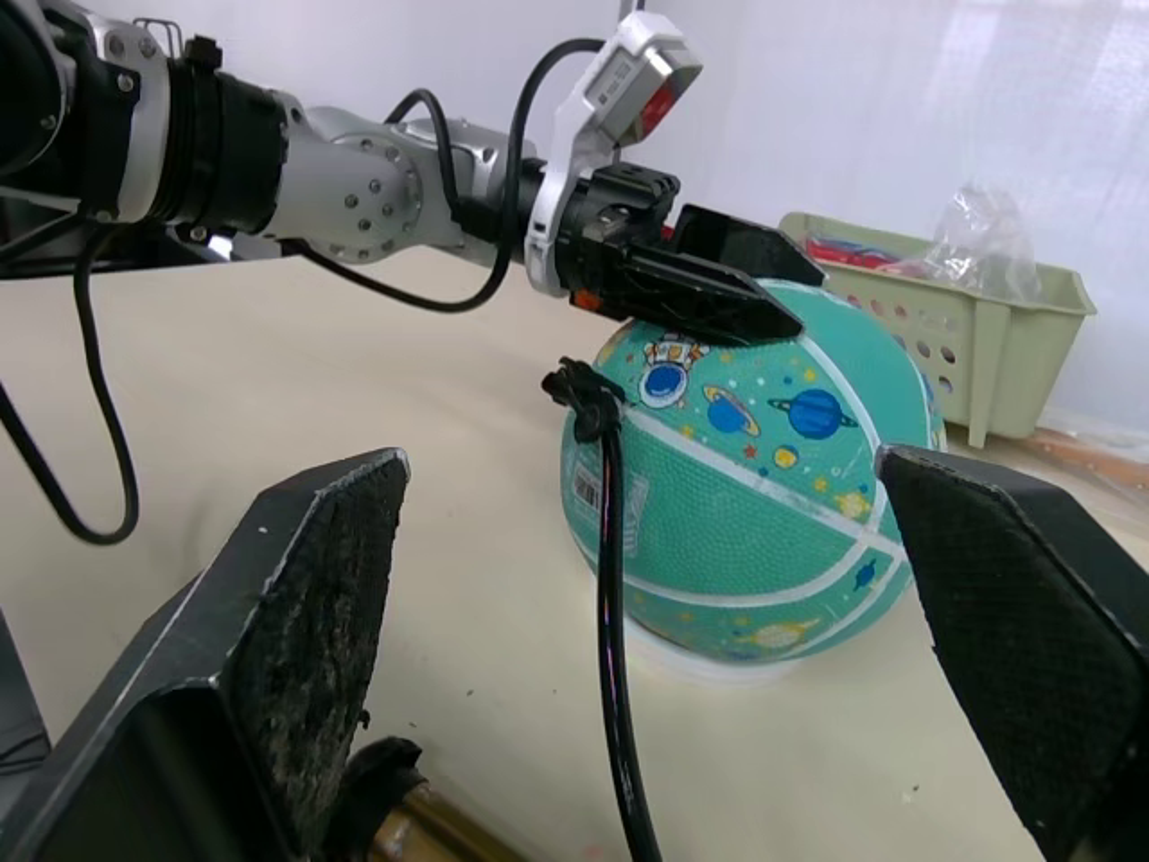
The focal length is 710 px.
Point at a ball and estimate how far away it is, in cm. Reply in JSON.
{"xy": [763, 552], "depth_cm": 26.7}
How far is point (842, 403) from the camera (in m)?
0.263
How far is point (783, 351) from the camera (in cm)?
27.0
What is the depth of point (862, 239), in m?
0.748
